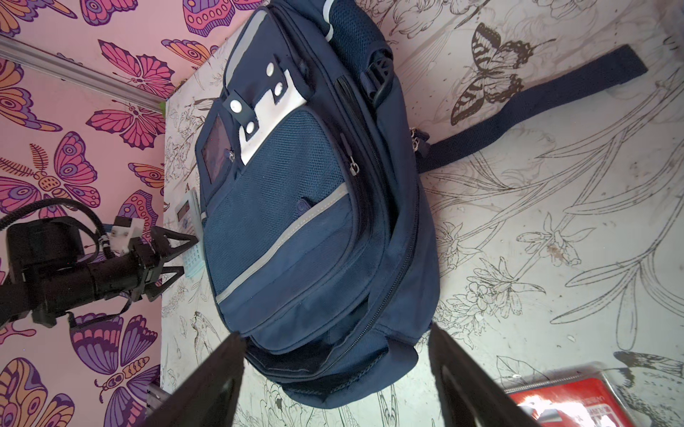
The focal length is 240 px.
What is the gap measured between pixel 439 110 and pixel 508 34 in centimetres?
7.9

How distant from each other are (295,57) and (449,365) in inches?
10.98

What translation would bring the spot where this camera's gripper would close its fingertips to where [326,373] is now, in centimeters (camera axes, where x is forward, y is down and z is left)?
(12.3, 8.8, 0.9)

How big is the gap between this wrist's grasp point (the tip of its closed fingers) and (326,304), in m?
0.124

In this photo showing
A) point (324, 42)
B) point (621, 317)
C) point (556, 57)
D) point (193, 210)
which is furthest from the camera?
point (193, 210)

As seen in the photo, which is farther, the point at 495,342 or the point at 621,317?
the point at 495,342

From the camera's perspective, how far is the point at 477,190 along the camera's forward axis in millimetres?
224

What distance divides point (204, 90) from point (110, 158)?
0.322m

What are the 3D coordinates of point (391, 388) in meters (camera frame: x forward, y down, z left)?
(0.257, 0.178, -0.060)

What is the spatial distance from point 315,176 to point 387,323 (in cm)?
13.2

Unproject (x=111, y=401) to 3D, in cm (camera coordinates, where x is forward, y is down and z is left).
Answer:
(56.0, 41.9, 52.2)

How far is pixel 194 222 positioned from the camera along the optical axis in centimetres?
52.4

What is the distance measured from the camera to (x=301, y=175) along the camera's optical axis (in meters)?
0.233

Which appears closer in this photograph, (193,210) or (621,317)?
(621,317)

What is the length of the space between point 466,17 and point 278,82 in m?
0.203

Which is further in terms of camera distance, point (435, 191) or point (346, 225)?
point (435, 191)

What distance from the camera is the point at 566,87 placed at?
7.49 inches

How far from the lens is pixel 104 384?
554 mm

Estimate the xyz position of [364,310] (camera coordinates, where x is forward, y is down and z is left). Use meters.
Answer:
(0.206, 0.080, -0.025)

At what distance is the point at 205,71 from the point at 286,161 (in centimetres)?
47.9

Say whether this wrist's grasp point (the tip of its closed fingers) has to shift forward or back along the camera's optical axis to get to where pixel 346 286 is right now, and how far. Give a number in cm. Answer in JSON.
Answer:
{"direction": "forward", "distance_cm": 11.1}

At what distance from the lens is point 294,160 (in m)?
0.239

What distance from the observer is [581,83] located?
0.186 metres

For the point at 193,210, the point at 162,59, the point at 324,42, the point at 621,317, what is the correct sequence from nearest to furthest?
1. the point at 621,317
2. the point at 324,42
3. the point at 193,210
4. the point at 162,59

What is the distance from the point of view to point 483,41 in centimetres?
23.0

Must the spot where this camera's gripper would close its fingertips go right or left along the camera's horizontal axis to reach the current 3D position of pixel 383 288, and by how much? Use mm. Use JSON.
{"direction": "right", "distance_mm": 36}

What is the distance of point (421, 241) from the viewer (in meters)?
0.193
